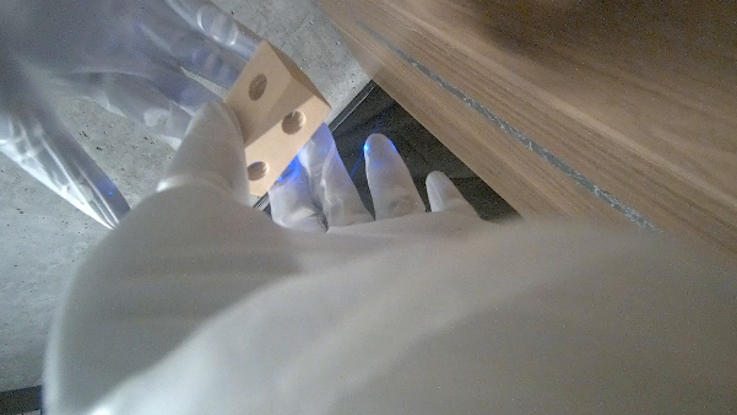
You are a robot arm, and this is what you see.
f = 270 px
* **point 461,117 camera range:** 39 cm.
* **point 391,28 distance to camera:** 36 cm.
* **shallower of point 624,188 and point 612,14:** Point 612,14.
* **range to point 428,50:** 32 cm.
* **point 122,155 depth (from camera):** 62 cm.
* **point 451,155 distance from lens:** 60 cm.
